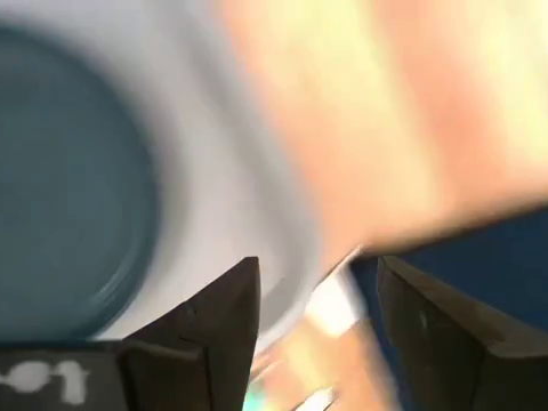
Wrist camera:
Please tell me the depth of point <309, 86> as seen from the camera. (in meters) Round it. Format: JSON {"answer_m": 0.23}
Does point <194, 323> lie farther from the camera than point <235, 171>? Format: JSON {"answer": false}
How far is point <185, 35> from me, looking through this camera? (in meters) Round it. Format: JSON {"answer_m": 0.23}
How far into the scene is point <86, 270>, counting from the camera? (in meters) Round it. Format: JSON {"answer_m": 0.24}
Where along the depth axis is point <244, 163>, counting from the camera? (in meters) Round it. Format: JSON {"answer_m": 0.23}
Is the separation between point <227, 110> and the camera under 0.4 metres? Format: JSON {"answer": true}
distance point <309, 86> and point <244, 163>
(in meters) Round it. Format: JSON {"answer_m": 0.06}
